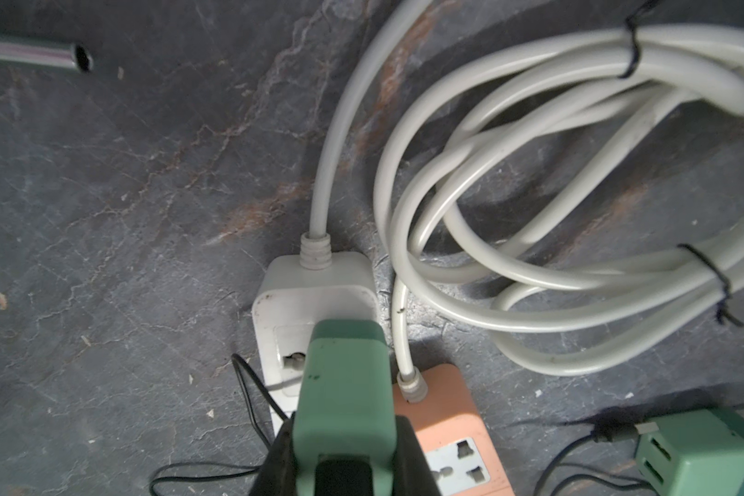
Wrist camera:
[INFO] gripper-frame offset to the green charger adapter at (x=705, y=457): right 0.188 m / down 0.066 m / forward 0.038 m
